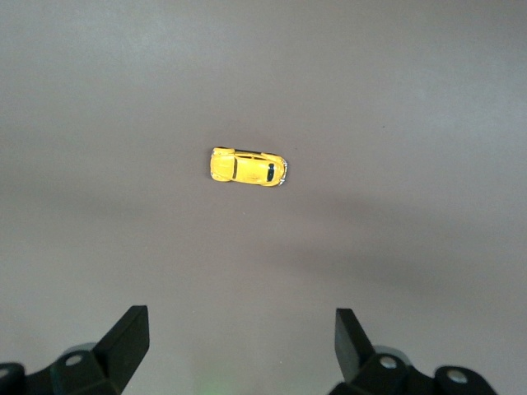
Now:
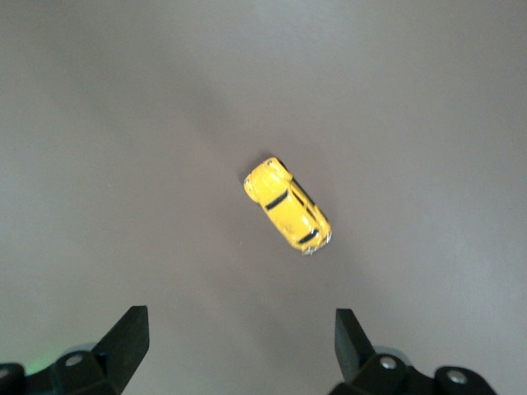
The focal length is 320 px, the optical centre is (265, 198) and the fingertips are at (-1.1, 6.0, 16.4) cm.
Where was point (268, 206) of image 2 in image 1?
[233, 175]
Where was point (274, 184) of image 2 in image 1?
[227, 161]
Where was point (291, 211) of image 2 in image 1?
[247, 166]
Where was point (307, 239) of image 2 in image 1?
[271, 174]
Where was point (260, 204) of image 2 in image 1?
[229, 179]
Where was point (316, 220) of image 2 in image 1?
[267, 159]
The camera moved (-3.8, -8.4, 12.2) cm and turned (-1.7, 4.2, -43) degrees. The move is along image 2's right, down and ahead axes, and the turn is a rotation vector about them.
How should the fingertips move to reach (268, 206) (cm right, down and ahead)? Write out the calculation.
Same point in image 1: (233, 175)
Lens distortion: small
Without the rotation = (233, 175) rotated by (1.7, -4.2, 43) degrees = (239, 142)
Parallax in y = 142 − 206 = -64 px
Pixels from centre = 142 − 198 = -56 px
Depth = (focal length × move down − pixels from centre × move ahead) / parallax = (320 × (-8.4) − (-56) × 12.2) / (-64) = (-2688 − (-683.2)) / (-64) = -2004.8 / (-64) = 31.3 cm
Right of the camera = (x − centre x) × depth / focal length = (268 − 265) × 31.3 / 320 = 0.3 cm
Down from the camera = (y − centre y) × depth / focal length = (206 − 198) × 31.3 / 320 = 0.8 cm
Offset = (right, down, depth) − fingertips = (0.3, 0.8, 31.3) − (-1.1, 6.0, 16.4) = (1.4, -5.2, 14.9) cm
Between the fingers? no
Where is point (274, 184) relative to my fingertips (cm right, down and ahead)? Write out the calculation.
Same point in image 1: (227, 161)
Lens distortion: small
Without the rotation = (227, 161) rotated by (1.7, -4.2, 43) degrees = (244, 127)
Parallax in y = 127 − 184 = -57 px
Pixels from centre = 127 − 198 = -71 px
Depth = (focal length × move down − pixels from centre × move ahead) / parallax = (320 × (-8.4) − (-71) × 12.2) / (-57) = (-2688 − (-866.2)) / (-57) = -1821.8 / (-57) = 32.0 cm
Right of the camera = (x − centre x) × depth / focal length = (274 − 265) × 32.0 / 320 = 0.9 cm
Down from the camera = (y − centre y) × depth / focal length = (184 − 198) × 32.0 / 320 = -1.4 cm
Offset = (right, down, depth) − fingertips = (0.9, -1.4, 32.0) − (-1.1, 6.0, 16.4) = (2.0, -7.4, 15.6) cm
Between the fingers? no
